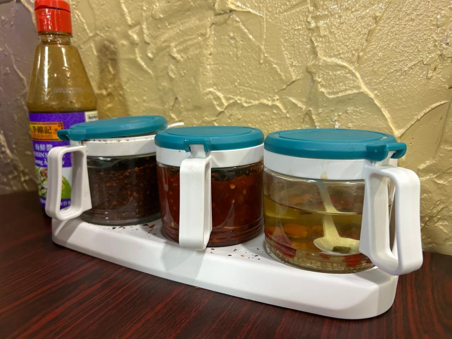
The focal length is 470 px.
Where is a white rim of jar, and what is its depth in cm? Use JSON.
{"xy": [321, 166], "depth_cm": 30.1}
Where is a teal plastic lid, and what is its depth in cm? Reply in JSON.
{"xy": [334, 144], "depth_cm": 29.7}
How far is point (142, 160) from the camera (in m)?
0.410
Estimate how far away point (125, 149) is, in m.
0.395
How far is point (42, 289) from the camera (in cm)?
34.7
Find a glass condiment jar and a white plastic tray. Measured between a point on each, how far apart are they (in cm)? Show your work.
Glass condiment jar: pixel (340, 201), depth ≈ 31.2 cm
White plastic tray: pixel (233, 270), depth ≈ 33.3 cm
Gap across the image ≈ 8.7 cm
Depth gap = 33.3 − 31.2 = 2.1 cm
Total distance = √(gap across the image² + depth gap²) = √(8.7² + 2.1²) = 8.9 cm
